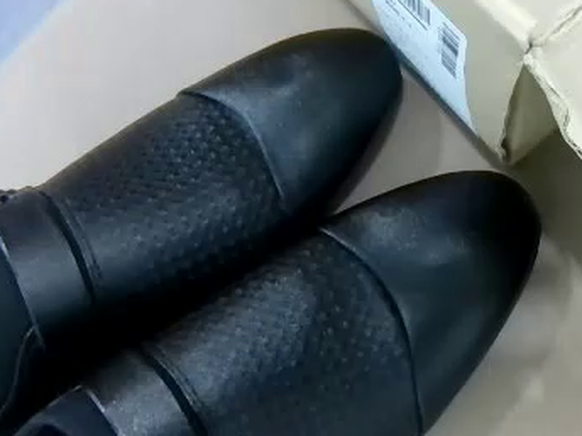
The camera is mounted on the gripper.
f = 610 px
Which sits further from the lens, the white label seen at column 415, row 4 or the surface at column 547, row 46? white label seen at column 415, row 4
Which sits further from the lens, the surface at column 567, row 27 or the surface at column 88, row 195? surface at column 88, row 195
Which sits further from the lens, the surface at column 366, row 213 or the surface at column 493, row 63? surface at column 366, row 213
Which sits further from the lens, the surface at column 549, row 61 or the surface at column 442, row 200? surface at column 442, row 200
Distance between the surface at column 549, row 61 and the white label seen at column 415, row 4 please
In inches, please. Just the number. 2.1
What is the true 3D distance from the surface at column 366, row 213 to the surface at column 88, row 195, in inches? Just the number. 4.0
